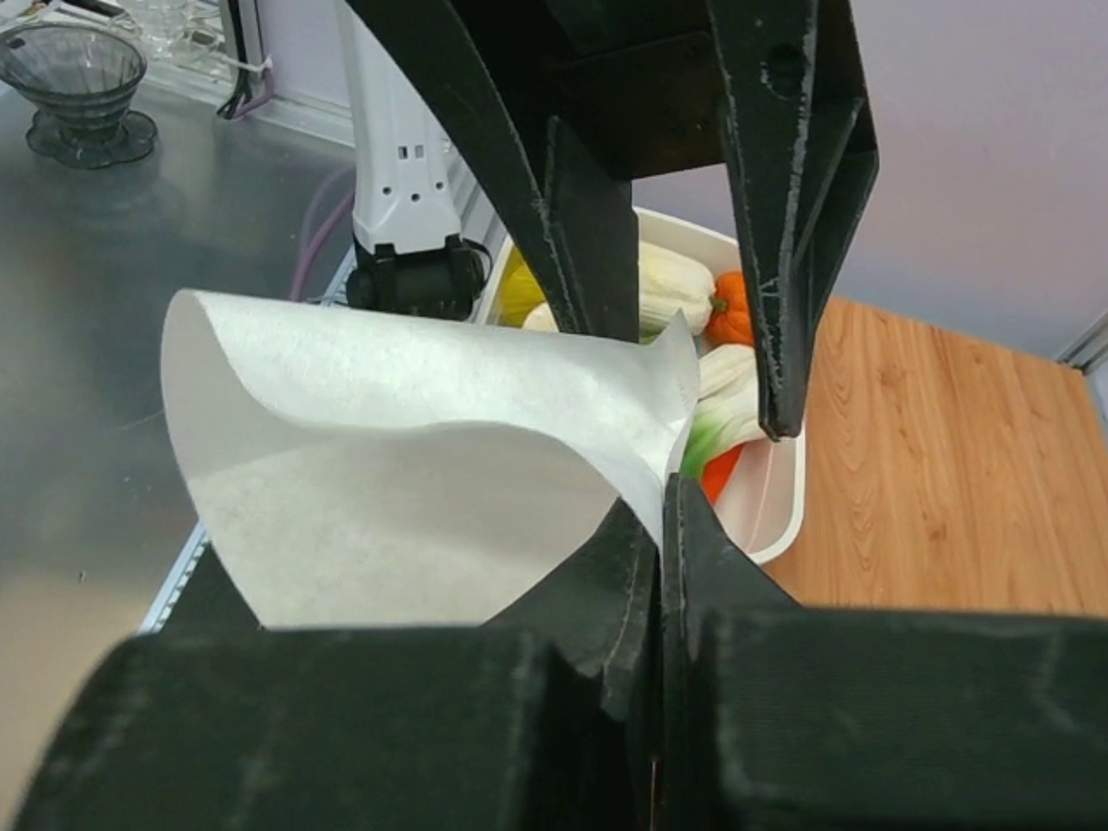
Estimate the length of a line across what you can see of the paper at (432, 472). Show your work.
Physical size ≈ 8.8 cm
Edges: (177, 456), (663, 487)
Apparent size = √((663 - 177)² + (487 - 456)²) = 487 px
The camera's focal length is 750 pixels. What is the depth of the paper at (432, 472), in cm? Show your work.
Distance = focal length × physical size / apparent size = 750 × 8.8 / 487 = 13.6 cm
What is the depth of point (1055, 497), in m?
0.77
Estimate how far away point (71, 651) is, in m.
0.44
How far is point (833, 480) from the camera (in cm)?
70.0
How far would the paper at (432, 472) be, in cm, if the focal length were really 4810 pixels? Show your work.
Distance = focal length × physical size / apparent size = 4810 × 8.8 / 487 = 86.9 cm
